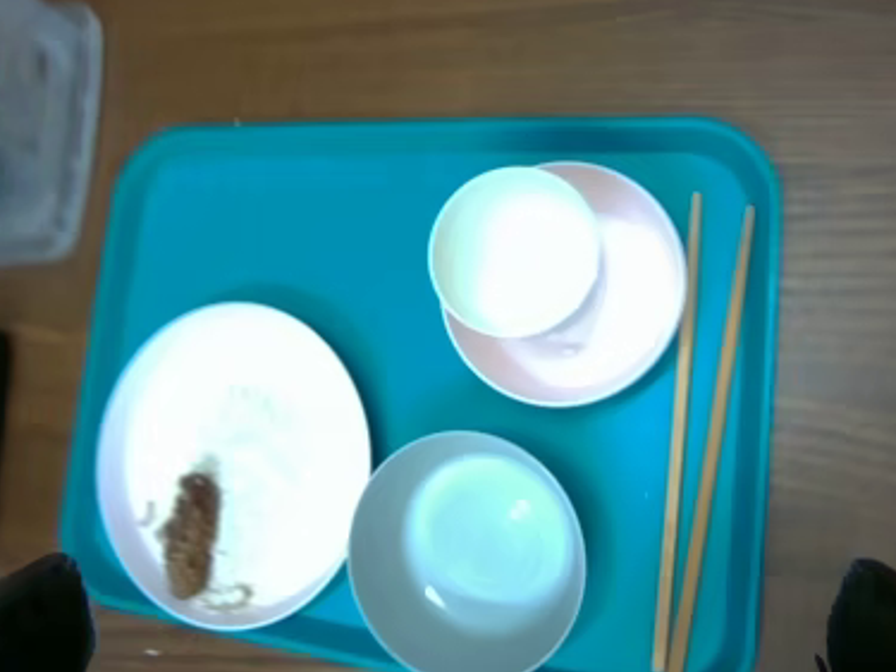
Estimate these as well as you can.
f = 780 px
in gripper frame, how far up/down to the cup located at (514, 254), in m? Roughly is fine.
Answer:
The TCP, moving up or down in the gripper frame to center on the cup located at (514, 254), needs to go 0.05 meters down.
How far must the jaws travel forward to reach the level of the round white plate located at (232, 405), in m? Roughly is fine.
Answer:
It's 0.33 meters.
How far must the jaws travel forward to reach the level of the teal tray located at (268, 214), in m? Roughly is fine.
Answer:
It's 0.41 meters.
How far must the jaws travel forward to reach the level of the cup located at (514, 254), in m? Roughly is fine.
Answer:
It's 0.25 meters.
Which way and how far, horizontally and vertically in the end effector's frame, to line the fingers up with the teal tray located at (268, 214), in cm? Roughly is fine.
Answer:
To center the teal tray located at (268, 214) on the tool axis, the gripper moves 12 centimeters left and 8 centimeters down.
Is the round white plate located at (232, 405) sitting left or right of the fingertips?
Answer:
For the round white plate located at (232, 405), it's left.
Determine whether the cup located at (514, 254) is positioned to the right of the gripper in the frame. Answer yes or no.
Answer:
Yes
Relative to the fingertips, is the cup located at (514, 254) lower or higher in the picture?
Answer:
The cup located at (514, 254) is higher in the picture.
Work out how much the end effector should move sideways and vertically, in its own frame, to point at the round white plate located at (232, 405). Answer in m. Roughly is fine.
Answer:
Aligning the claw with the round white plate located at (232, 405) in the end effector's frame takes 0.14 meters left and 0.17 meters down.
